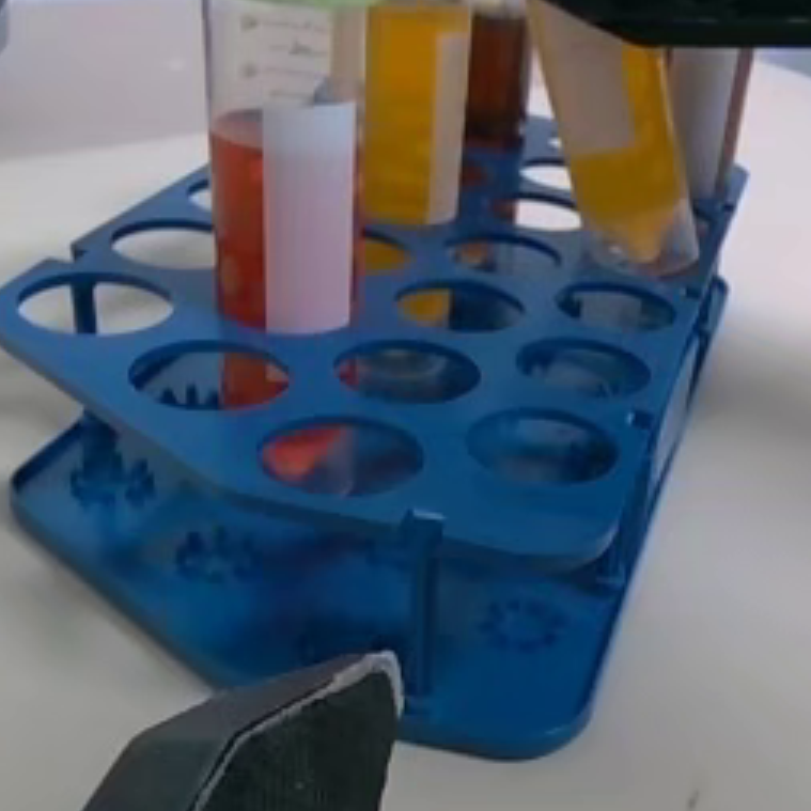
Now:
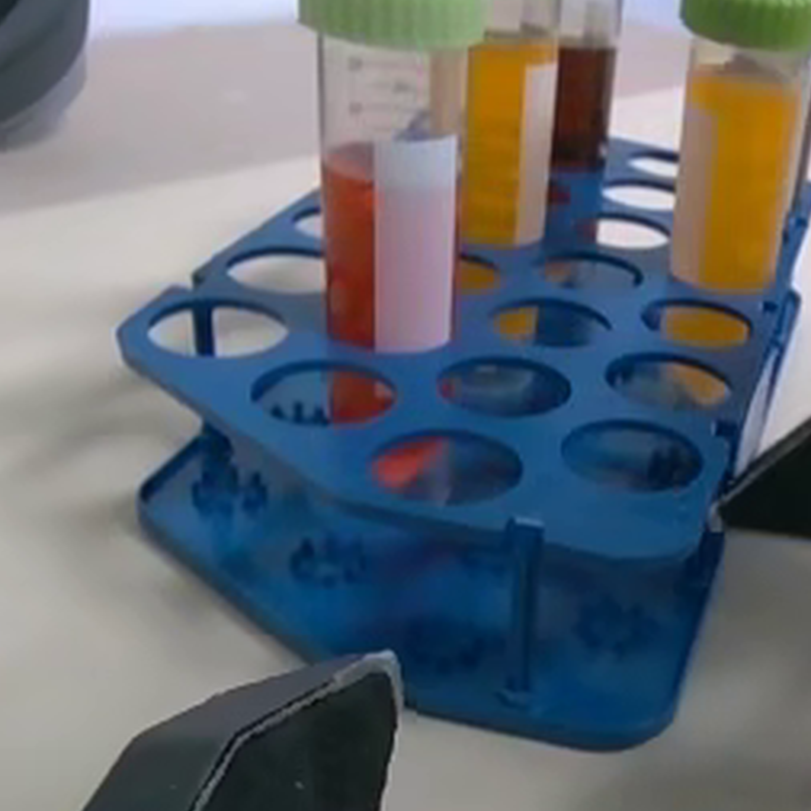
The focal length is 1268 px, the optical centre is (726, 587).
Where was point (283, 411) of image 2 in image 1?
[174, 395]
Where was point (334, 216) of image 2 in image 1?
[223, 186]
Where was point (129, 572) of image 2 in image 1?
out of view
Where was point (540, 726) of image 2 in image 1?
[424, 732]
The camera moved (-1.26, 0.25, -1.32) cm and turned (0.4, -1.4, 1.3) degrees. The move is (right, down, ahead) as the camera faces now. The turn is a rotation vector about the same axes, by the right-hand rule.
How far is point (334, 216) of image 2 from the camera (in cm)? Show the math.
Same point in image 1: (223, 186)
Lens distortion: small
With the camera's turn undone = (223, 186) rotated by (-0.4, 1.4, -1.3) degrees = (251, 210)
Disparity in x = 251 - 334 = -83 px
Pixels from centre = 251 - 726 = -475 px
Depth = (focal length · move right - pixels from centre · move ahead) / disparity = (1268 · (-1.26) - (-475) · (-1.32)) / (-83) = (-1597.68 - 627) / (-83) = -2224.68 / (-83) = 26.8 cm
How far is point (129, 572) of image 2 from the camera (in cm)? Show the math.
Same point in image 1: out of view, so can't triangulate
Depth ≈ 26.9 cm
